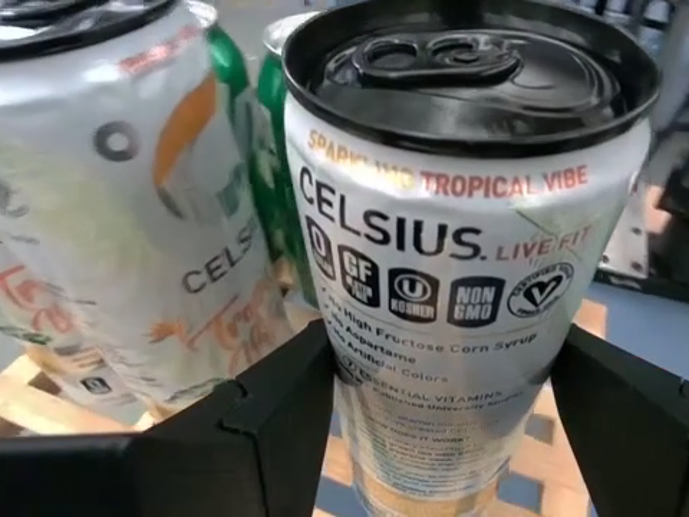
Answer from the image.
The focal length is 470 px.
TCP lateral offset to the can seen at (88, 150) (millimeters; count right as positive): -69
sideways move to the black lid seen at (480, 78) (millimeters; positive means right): 3
